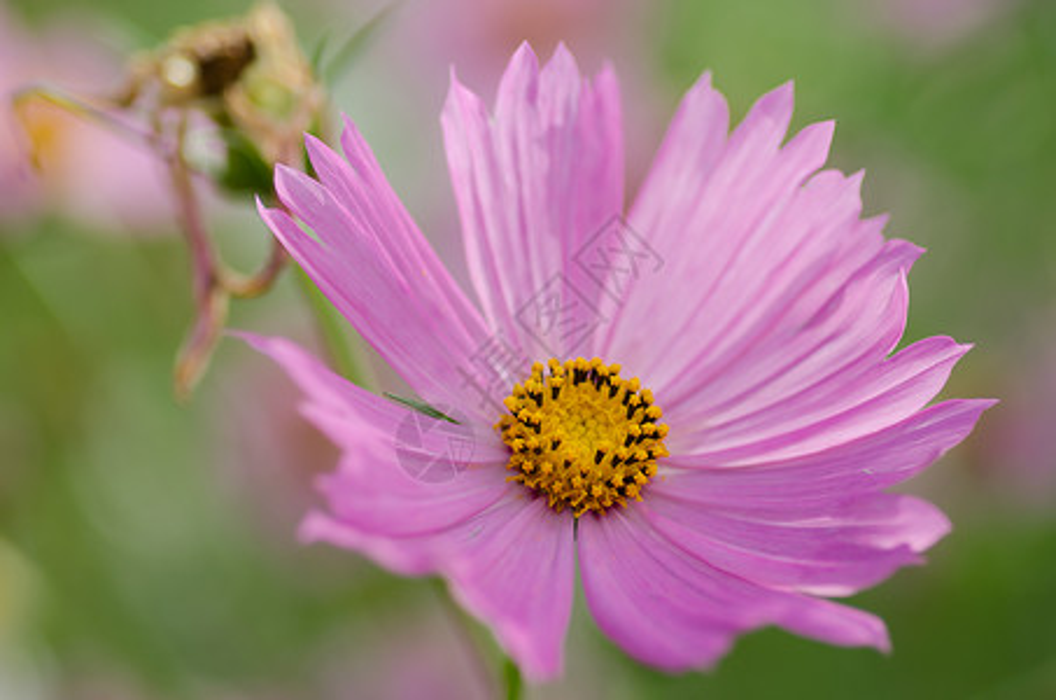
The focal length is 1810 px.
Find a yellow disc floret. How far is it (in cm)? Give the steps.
Pixel: (583, 435)
Edges: (504, 400), (656, 470)
Apparent size = √((656 - 504)² + (470 - 400)²) = 167 px
True size ≈ 1.7 cm
Depth = focal length · true size / apparent size = 1810 · 1.7 / 167 = 18.4 cm
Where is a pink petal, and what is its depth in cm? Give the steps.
Pixel: (828, 463)
Edges: (665, 486), (994, 402)
Apparent size = √((994 - 665)² + (486 - 402)²) = 340 px
True size ≈ 3.1 cm
Depth = focal length · true size / apparent size = 1810 · 3.1 / 340 = 16.5 cm
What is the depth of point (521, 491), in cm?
17.3
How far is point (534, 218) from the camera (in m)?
0.178
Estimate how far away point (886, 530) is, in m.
0.155
